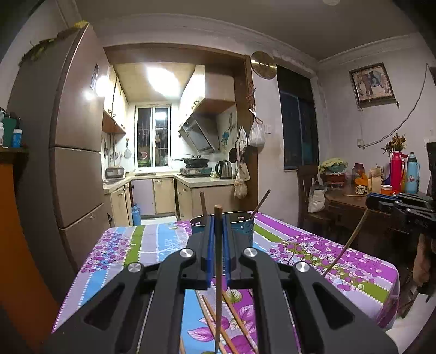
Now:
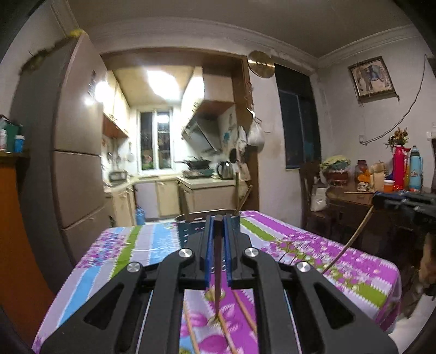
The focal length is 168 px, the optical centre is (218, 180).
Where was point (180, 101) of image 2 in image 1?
[179, 99]
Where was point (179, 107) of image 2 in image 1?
[178, 105]
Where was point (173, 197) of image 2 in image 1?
[170, 195]
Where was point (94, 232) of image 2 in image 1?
[94, 232]
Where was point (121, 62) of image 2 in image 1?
[122, 57]
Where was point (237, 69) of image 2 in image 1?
[239, 69]
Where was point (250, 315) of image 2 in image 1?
hidden
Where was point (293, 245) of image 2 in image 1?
[299, 246]
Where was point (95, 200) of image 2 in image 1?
[95, 198]
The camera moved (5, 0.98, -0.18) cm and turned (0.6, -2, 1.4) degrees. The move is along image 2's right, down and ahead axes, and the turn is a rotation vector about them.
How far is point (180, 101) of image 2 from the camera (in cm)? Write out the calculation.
In image 1: (179, 99)
Lens distortion: too large to triangulate
Estimated depth ≈ 315.8 cm
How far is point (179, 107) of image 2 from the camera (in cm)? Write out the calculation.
In image 1: (178, 105)
Lens distortion: too large to triangulate
Estimated depth ≈ 336.5 cm
